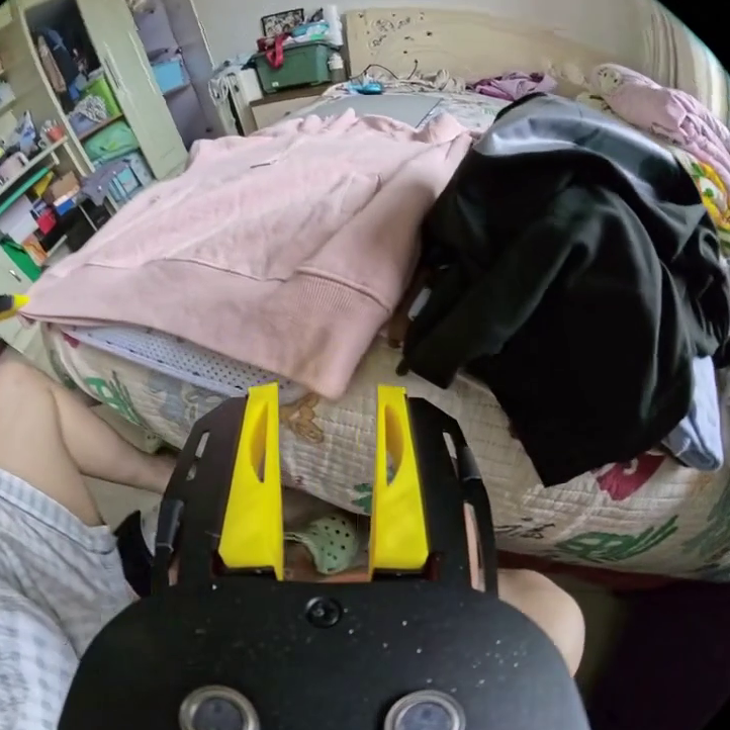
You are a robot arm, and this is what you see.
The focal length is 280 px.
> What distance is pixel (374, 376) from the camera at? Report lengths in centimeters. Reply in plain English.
The distance between the lens and pixel (374, 376) is 34.6cm.
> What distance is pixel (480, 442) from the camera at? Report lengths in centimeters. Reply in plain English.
The distance between the lens and pixel (480, 442) is 35.5cm.
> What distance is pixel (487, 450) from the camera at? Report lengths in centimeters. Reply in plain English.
The distance between the lens and pixel (487, 450) is 35.6cm.
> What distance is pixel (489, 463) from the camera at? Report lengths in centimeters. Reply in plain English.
The distance between the lens and pixel (489, 463) is 36.1cm.
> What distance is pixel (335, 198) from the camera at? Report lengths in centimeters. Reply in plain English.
The distance between the lens and pixel (335, 198) is 49.7cm.
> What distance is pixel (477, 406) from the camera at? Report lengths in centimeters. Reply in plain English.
The distance between the lens and pixel (477, 406) is 34.1cm.
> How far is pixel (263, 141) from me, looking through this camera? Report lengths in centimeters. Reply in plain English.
The distance from the camera to pixel (263, 141) is 89.7cm.
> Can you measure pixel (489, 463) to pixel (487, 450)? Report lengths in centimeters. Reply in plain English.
The distance separating pixel (489, 463) and pixel (487, 450) is roughly 2.3cm.
